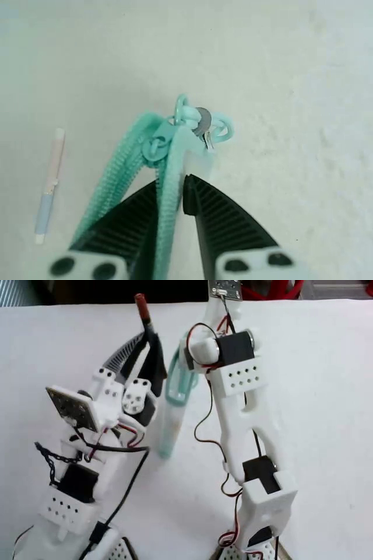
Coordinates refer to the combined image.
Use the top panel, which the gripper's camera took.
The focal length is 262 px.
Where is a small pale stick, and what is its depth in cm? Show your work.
Location: (49, 185)
Edge pixels: (38, 244), (62, 129)
Size in the image = sqrt((62 - 38)^2 + (244 - 129)^2) = 117 px
True size: about 13.9 cm
Distance = focal length * true size / size in the image = 262 * 13.9 / 117 = 31.1 cm
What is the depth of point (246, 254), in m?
0.08
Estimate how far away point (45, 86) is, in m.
0.32
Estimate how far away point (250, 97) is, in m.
0.28
